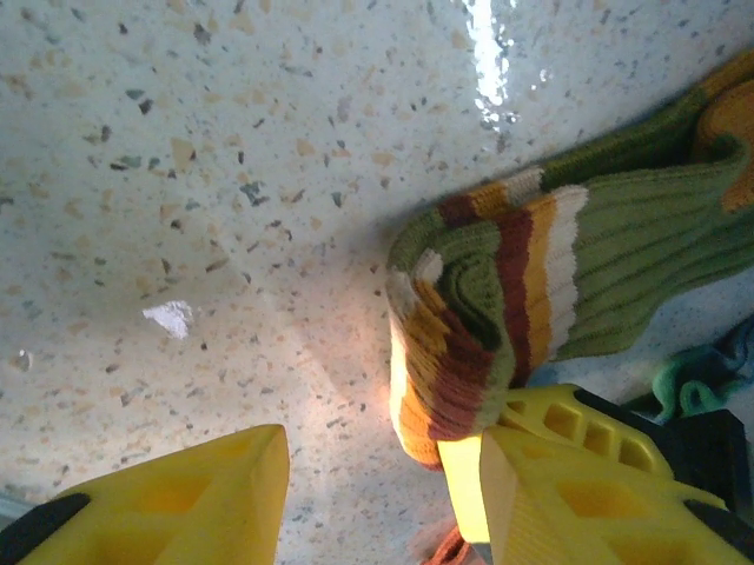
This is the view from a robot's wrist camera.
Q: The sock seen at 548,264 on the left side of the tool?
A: No.
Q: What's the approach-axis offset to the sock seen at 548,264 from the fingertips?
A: It's 5 cm.
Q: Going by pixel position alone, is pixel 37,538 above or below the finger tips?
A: Pixel 37,538 appears below the finger tips in the image.
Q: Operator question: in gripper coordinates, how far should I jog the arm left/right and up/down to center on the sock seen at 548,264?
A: Move the gripper 4 cm to the right and 2 cm up.
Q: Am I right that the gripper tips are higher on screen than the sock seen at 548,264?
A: No.
